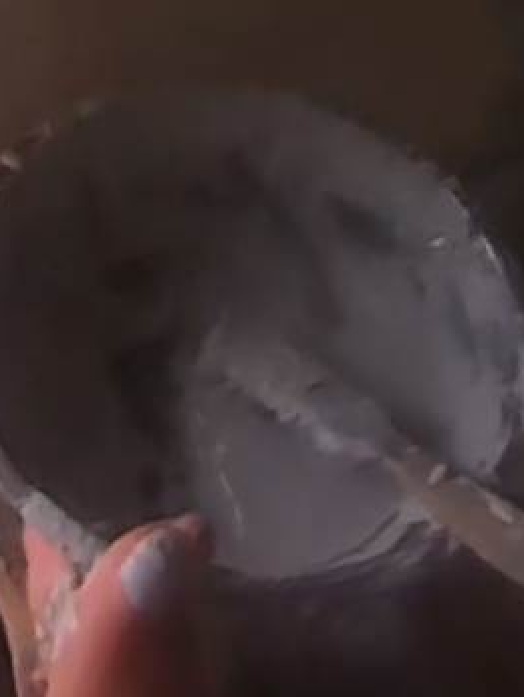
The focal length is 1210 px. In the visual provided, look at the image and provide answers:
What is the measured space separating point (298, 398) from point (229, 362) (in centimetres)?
3.3

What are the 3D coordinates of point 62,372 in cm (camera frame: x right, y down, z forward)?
(-7.2, 0.8, 44.2)

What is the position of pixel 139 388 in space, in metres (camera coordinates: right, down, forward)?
(-0.046, 0.014, 0.459)

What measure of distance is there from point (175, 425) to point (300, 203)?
10.5cm

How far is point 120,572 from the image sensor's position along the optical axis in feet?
1.165

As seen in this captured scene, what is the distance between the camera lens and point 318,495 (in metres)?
0.438

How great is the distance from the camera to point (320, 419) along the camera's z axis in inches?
16.94

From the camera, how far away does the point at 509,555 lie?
1.216 ft

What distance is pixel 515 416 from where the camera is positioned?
42.1 centimetres

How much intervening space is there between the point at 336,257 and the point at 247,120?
6.7 cm

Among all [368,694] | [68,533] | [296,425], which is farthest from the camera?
[368,694]

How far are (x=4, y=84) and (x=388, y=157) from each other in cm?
19.5

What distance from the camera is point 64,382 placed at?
440 millimetres

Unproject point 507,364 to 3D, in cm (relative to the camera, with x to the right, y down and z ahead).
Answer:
(8.7, 0.5, 43.4)

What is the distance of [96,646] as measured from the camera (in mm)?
353

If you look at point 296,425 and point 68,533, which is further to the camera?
point 296,425

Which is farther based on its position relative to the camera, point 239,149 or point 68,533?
point 239,149

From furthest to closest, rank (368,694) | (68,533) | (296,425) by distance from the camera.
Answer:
(368,694), (296,425), (68,533)

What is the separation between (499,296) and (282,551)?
0.397 feet

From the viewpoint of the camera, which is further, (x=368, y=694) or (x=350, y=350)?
(x=368, y=694)

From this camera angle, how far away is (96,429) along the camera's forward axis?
0.436 metres

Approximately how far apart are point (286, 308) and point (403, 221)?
0.060m

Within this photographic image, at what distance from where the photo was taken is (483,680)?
0.753 meters
